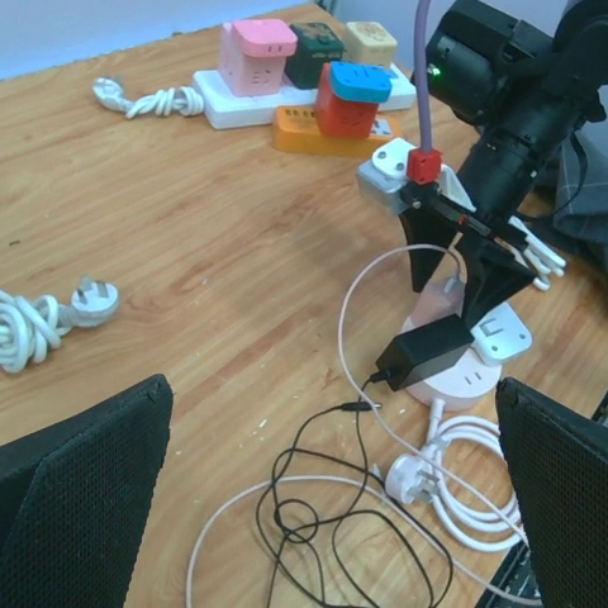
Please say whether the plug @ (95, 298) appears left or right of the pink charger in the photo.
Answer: left
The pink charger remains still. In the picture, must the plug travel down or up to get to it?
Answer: up
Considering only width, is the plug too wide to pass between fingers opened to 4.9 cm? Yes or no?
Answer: no
